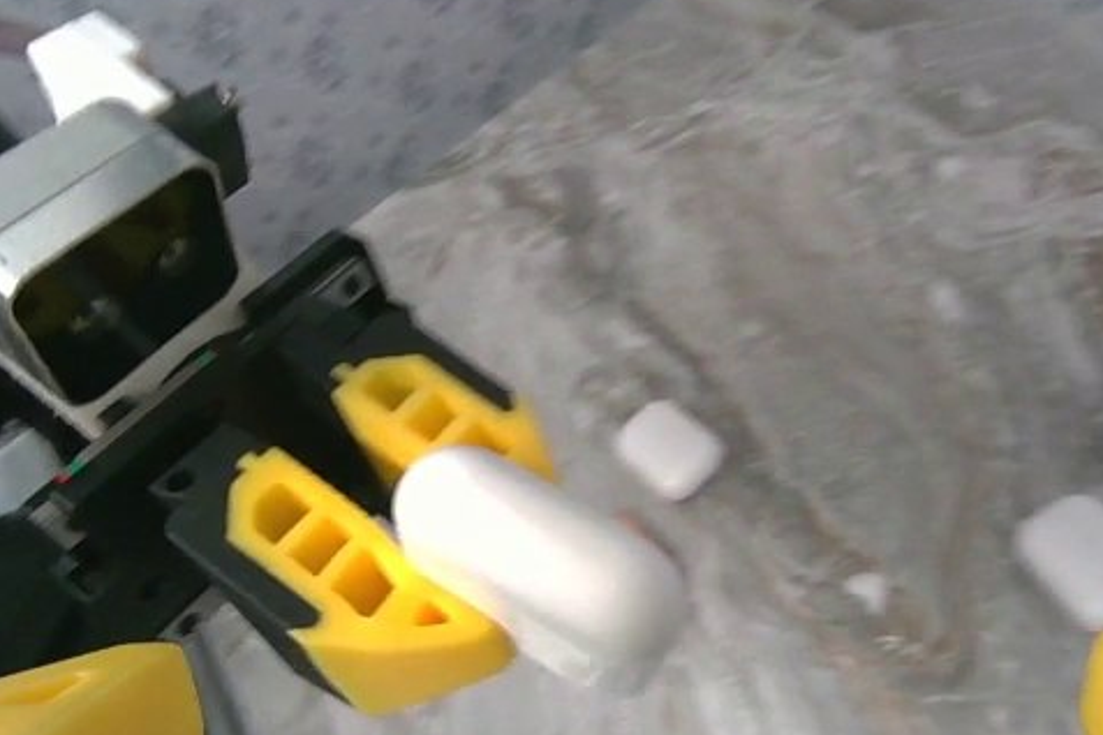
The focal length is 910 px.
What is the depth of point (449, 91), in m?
0.831
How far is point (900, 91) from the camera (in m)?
0.643
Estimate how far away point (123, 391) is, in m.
0.199
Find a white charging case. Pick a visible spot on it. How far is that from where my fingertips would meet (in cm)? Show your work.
Where the fingertips would meet: pixel (639, 677), depth ≈ 9.3 cm
White charging case: pixel (588, 595), depth ≈ 15.9 cm
Forward = object depth - fingertip depth = 15.9 - 9.3 = 6.6 cm
Right of the fingertips ≈ -0.8 cm
Down from the fingertips ≈ 1.0 cm
Distance = √(forward² + right² + down²) = √(6.6² + (-0.8)² + 1.0²) = 6.7 cm
